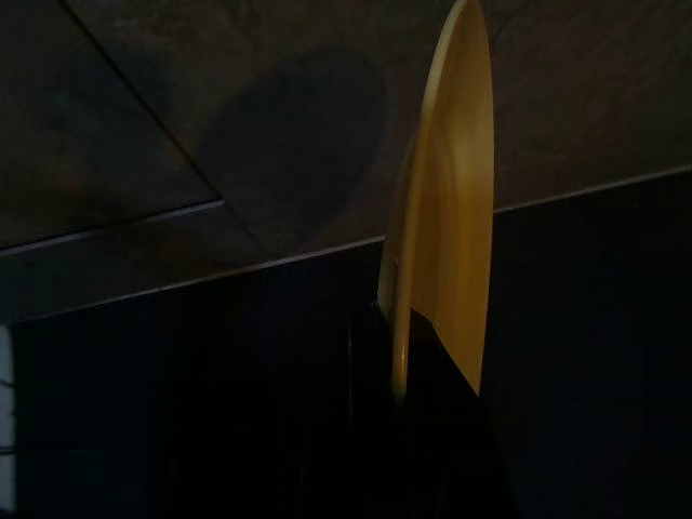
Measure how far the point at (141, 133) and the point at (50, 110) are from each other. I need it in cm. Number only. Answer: 5.2
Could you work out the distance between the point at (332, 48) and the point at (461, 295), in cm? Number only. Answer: 16.0
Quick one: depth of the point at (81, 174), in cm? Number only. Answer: 31.9
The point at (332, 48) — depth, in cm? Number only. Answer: 25.3
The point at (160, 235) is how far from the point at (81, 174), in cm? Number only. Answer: 15.5
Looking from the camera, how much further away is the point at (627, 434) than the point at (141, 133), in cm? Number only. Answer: 38.8
